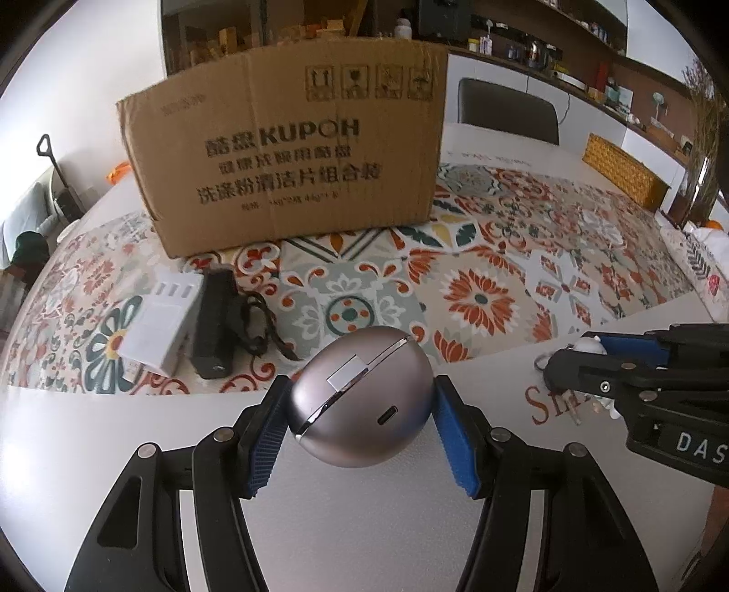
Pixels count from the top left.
the table at pixel (365,524) range from camera:
9.8 cm
farther item, the cardboard box at pixel (292,160) vs the silver egg-shaped case at pixel (362,403):
The cardboard box
the cardboard box at pixel (292,160) to the silver egg-shaped case at pixel (362,403) dist:
15.8 cm
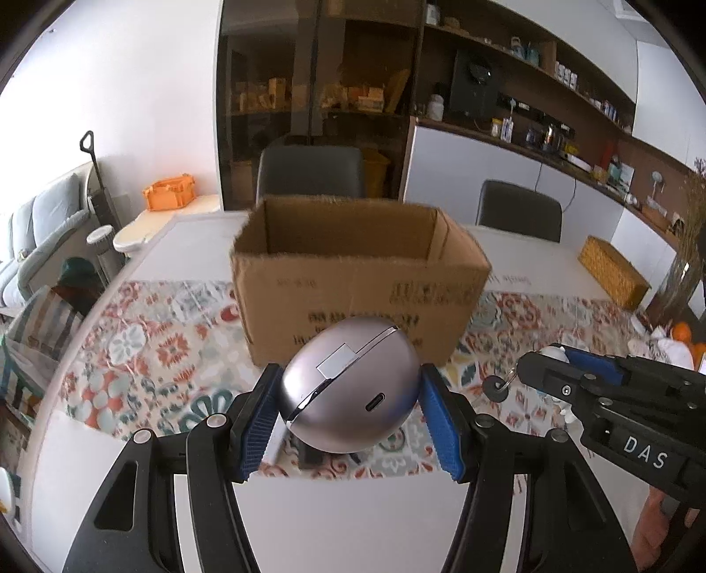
the open brown cardboard box at pixel (356,282) range from camera:
22.1 cm
farther item, the silver egg-shaped case at pixel (349,385) vs the surface at (416,165):
The surface at (416,165)
the open brown cardboard box at pixel (356,282) to the silver egg-shaped case at pixel (349,385) dist:
13.4 cm
